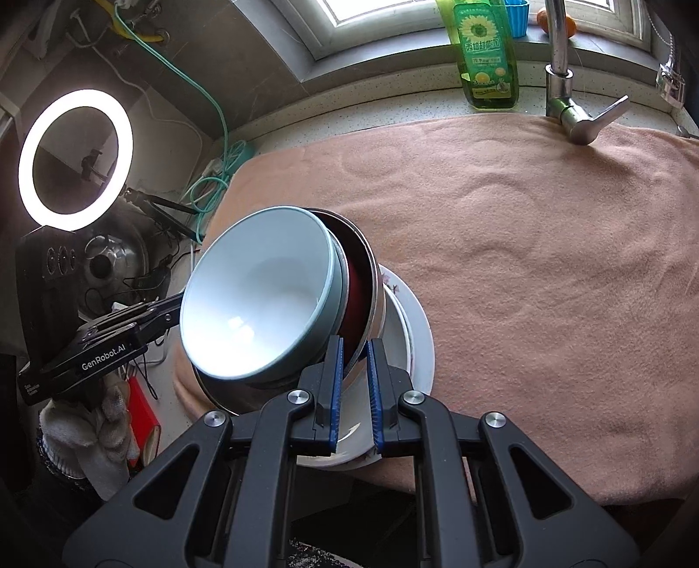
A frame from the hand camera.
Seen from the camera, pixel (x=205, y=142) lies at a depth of 0.615 m.
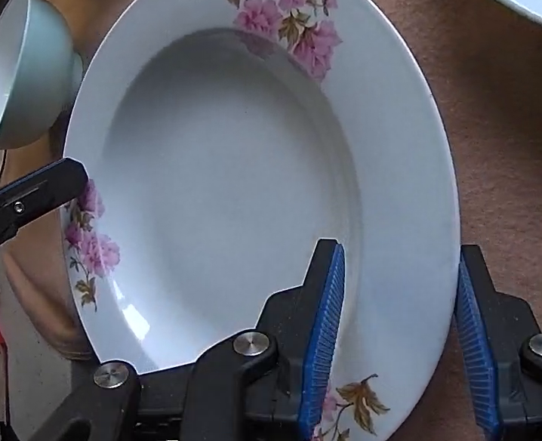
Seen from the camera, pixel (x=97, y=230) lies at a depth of 0.222 m.
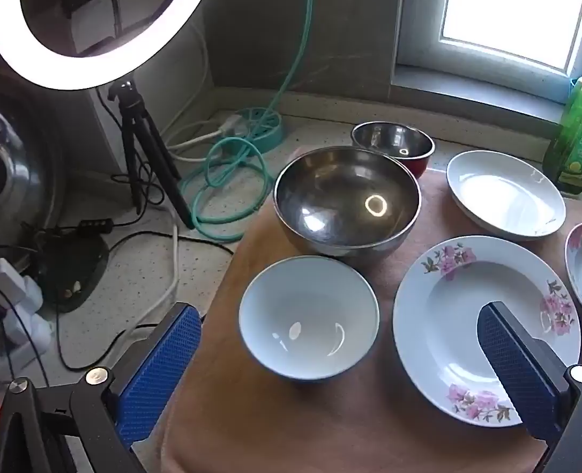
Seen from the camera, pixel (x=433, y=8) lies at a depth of 0.457 m.
